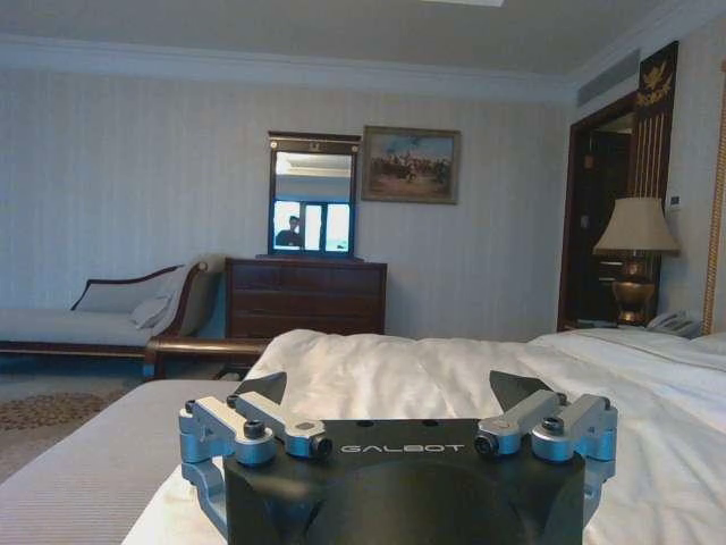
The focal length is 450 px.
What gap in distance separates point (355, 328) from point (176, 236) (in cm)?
166.9

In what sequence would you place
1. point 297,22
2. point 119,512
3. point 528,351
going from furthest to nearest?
point 297,22
point 528,351
point 119,512

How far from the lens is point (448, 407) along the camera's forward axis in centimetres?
96.7

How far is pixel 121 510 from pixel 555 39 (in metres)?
3.64

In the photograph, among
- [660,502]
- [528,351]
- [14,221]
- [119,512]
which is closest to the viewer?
[660,502]

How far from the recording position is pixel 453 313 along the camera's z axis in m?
3.83

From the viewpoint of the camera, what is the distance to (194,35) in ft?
10.71

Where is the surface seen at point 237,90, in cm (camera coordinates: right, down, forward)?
(-103.8, -152.7, 360.3)

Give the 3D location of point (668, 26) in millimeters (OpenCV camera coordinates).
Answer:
(1848, -1538, 2708)

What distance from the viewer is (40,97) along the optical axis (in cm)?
349.5

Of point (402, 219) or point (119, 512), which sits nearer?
point (119, 512)

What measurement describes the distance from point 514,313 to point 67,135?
395.7 cm

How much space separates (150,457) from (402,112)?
3.31 metres

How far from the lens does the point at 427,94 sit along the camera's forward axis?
3717mm

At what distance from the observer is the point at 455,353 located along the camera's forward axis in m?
1.48

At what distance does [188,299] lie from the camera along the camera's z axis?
2.96m

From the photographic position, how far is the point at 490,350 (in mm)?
1600

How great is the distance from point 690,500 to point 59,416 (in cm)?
277.7

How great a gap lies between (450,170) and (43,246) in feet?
11.07

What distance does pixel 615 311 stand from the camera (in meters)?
3.59

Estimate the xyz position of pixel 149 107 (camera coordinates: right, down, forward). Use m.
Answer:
(-1.740, -1.377, 3.562)

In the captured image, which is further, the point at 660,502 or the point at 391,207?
the point at 391,207

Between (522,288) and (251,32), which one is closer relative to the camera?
(251,32)
